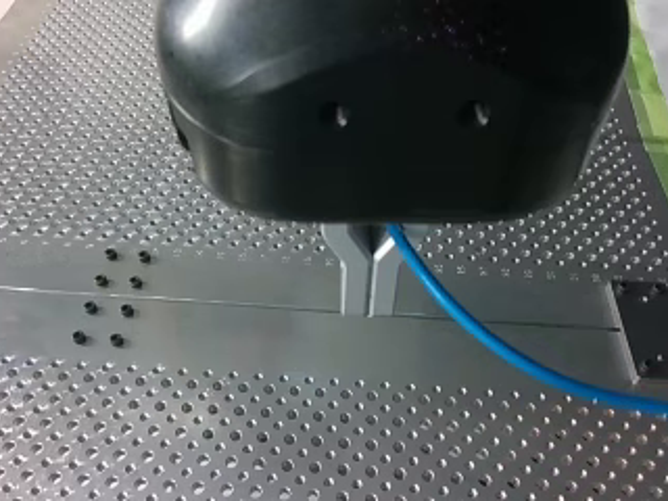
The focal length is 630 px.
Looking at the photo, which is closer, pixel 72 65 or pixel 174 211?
pixel 174 211

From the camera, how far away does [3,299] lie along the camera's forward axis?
1.752ft

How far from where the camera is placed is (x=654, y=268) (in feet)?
1.921

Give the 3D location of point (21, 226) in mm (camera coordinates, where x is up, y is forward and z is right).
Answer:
(22, 592, -292)

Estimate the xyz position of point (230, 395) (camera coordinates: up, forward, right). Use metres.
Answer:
(-0.112, 0.483, -0.079)

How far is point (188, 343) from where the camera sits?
20.17 inches

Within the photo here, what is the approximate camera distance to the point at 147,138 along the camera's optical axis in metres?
0.684

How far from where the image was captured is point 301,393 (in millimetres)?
485

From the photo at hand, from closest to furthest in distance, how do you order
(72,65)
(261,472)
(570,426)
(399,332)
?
(261,472) → (570,426) → (399,332) → (72,65)

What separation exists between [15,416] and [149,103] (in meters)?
0.391

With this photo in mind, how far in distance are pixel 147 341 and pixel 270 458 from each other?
0.144 metres

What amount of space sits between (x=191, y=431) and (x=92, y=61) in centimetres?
51.4

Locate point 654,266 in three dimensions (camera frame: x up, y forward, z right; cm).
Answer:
(-1.5, 58.7, 29.2)

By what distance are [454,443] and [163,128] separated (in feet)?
1.485

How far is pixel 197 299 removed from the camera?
54.2 centimetres

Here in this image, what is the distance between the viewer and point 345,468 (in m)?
0.452

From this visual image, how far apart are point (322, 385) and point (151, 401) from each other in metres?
0.131

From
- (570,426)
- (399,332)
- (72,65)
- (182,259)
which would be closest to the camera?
(570,426)

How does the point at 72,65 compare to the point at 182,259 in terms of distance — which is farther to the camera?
the point at 72,65

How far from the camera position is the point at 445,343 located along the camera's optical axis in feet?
1.713

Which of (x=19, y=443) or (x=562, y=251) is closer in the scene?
(x=19, y=443)

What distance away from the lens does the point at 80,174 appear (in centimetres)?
64.1

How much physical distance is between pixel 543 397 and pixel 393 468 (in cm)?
13.5
